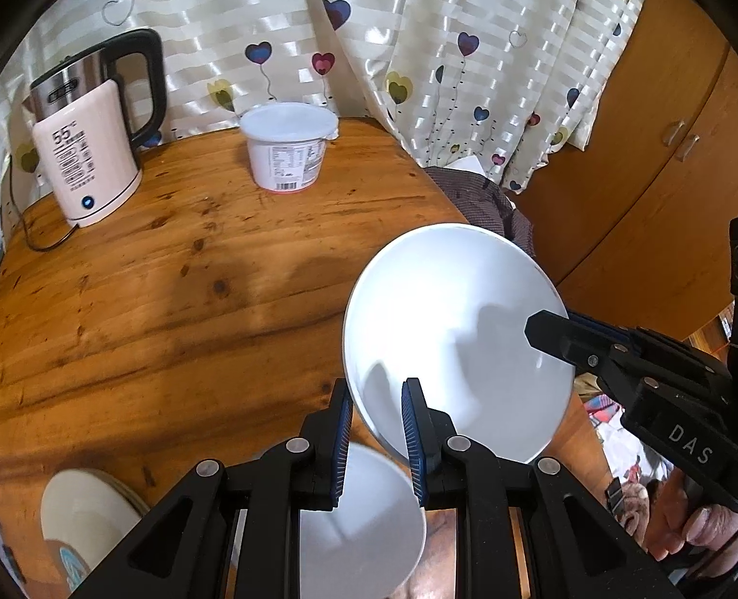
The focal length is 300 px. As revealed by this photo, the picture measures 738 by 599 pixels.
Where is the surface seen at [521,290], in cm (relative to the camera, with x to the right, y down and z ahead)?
(7.9, -0.5, 14.0)

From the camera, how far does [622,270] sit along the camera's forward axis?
63.7 centimetres

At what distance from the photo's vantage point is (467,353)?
15.5 centimetres

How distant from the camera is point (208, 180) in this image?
0.34 m

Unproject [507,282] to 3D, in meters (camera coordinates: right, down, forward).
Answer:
(0.072, -0.010, 0.143)

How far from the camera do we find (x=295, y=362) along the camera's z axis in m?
0.24

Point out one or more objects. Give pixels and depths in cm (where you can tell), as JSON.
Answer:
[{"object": "kettle", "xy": [93, 128]}, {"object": "wooden table", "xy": [158, 287], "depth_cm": 24.5}, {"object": "glazed white bowl", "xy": [453, 341], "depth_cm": 15.6}, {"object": "lidded tub", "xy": [289, 145], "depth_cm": 28.3}]

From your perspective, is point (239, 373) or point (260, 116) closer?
point (239, 373)

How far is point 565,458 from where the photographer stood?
23.1 cm

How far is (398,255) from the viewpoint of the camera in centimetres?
13.2

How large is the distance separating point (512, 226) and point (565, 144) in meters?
0.40

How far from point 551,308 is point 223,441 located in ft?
0.78

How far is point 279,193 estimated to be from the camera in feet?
1.13

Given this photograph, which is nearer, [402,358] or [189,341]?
[402,358]

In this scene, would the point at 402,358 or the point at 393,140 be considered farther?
the point at 393,140

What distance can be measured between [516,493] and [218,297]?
272 mm

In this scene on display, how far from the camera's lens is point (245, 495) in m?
0.06

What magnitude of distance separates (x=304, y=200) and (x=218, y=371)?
22.6cm
